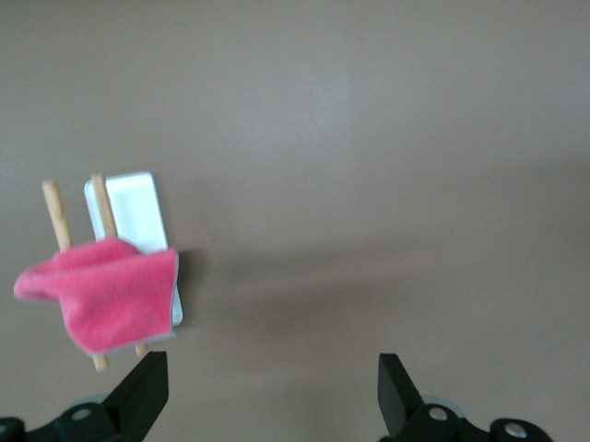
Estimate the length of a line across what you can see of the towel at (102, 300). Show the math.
Real size ≈ 13.8 cm
Edges: (87, 244), (116, 348)
Size in the image = √((116 - 87)² + (348 - 244)²) = 108 px
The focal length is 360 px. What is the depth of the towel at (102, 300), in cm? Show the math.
Distance from the camera = focal length · real size / size in the image = 360 · 13.8 / 108 = 46.0 cm
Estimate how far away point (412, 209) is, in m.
0.537
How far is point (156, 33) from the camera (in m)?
0.510
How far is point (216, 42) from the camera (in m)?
0.509
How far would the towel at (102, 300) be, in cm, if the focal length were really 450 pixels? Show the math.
Distance from the camera = focal length · real size / size in the image = 450 · 13.8 / 108 = 57.5 cm
